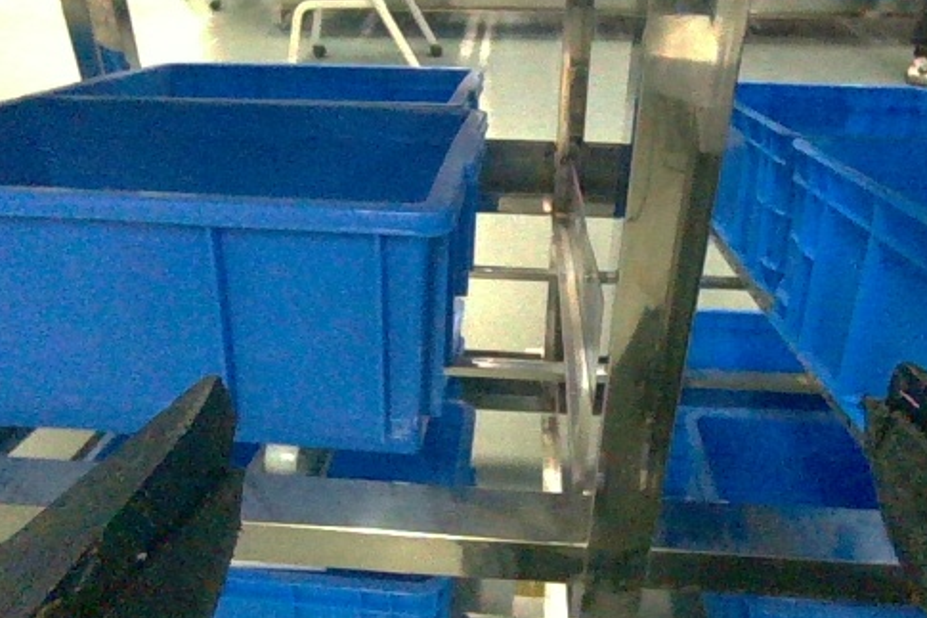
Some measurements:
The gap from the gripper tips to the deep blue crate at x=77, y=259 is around 443 mm.
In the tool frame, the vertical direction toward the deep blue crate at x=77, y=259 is down.
